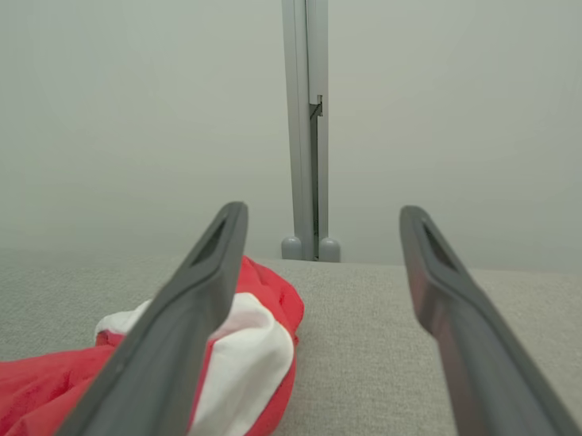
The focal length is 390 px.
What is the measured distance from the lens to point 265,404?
0.553 ft

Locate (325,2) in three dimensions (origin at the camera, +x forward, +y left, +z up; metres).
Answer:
(0.536, -0.049, 0.311)

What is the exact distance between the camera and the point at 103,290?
38.7 centimetres

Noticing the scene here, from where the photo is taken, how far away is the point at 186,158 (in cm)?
68.7

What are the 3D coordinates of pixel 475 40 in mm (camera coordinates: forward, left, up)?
(509, -259, 252)

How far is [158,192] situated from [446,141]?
51.0 centimetres

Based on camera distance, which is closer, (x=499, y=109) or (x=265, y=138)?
(x=499, y=109)

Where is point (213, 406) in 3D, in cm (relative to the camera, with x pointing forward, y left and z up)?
(15.7, 3.0, -7.3)

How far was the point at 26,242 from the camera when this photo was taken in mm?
843

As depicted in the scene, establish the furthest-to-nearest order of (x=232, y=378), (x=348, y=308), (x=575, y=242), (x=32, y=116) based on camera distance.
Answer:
(x=32, y=116)
(x=575, y=242)
(x=348, y=308)
(x=232, y=378)

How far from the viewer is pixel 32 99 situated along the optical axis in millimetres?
701

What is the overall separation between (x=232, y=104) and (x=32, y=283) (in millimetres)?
371

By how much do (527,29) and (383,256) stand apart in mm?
419

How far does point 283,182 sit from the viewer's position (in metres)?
0.671

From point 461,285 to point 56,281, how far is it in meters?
0.434

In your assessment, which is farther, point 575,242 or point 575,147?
point 575,242

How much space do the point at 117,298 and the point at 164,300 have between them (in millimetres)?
327

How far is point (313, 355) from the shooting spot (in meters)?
0.289

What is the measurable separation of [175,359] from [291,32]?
1.912ft

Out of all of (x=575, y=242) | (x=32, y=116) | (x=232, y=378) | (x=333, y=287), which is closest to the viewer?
(x=232, y=378)

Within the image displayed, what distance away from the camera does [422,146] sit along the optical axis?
58.9 centimetres

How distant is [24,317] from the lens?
1.151ft

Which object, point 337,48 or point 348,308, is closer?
point 348,308
